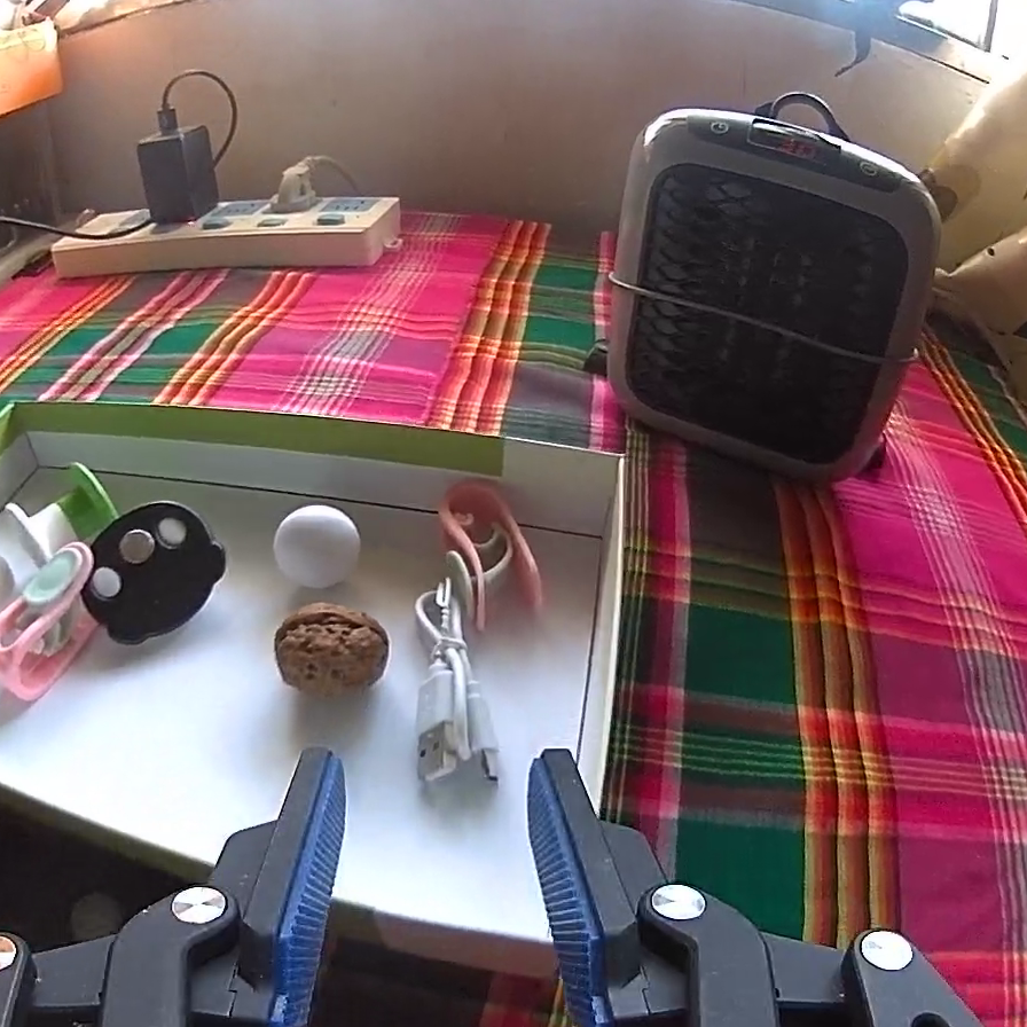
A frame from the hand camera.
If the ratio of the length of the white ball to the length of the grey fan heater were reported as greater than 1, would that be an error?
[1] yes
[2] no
1
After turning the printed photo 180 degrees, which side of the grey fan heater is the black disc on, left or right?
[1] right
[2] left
1
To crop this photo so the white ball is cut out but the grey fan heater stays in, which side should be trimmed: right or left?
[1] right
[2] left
2
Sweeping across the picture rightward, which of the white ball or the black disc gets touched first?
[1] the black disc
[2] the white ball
1
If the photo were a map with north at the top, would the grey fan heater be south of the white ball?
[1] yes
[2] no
2
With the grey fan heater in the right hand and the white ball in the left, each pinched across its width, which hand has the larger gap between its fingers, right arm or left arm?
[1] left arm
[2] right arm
2
